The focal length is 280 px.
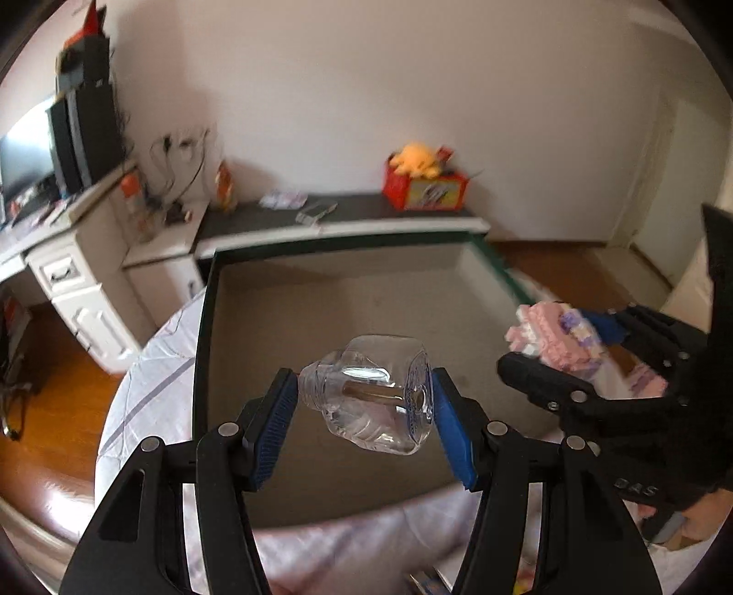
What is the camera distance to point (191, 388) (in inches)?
7.83

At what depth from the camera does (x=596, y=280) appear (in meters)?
1.678

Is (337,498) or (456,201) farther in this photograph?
(456,201)

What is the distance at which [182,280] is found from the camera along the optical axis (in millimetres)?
862

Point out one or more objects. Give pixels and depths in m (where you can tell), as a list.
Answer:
- clear bottle [374,394]
- open box [348,293]: 0.291 m
- brick model [556,339]: 0.122 m

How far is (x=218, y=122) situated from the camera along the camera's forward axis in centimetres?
83.8

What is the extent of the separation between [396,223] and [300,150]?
0.502 m

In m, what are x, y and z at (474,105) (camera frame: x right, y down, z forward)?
(0.549, -0.933, 1.032)

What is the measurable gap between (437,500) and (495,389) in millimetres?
110

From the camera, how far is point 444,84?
94.1 cm

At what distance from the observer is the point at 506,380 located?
12.1 centimetres

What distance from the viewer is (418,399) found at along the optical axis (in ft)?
0.358

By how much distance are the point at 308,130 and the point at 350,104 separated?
0.668 ft

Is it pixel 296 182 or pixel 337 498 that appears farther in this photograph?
pixel 296 182

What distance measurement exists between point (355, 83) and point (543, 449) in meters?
1.222

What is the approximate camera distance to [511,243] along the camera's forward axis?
1.766m

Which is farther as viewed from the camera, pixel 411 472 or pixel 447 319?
pixel 447 319

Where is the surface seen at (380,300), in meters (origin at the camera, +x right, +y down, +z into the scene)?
(0.022, -0.001, 0.288)
